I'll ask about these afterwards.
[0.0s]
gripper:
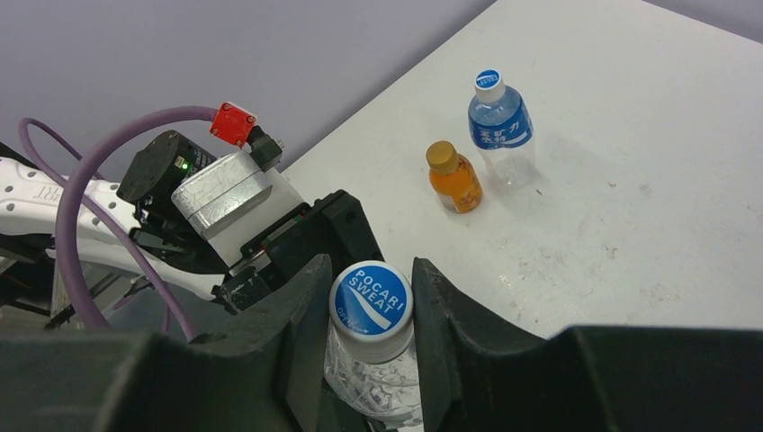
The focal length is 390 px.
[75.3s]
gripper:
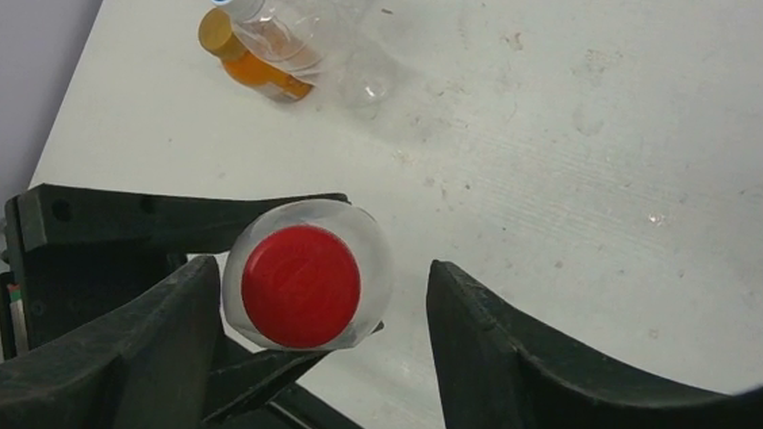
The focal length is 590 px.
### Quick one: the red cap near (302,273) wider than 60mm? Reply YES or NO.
NO

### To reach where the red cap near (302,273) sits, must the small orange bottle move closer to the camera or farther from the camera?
Closer

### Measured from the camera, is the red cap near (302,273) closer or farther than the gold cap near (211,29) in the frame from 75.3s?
Closer

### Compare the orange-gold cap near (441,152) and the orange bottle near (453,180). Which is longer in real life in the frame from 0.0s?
The orange bottle

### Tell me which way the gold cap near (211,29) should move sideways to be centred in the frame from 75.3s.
Right

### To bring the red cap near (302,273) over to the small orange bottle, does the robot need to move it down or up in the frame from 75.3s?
Up

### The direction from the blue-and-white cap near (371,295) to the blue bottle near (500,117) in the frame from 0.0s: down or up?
Up

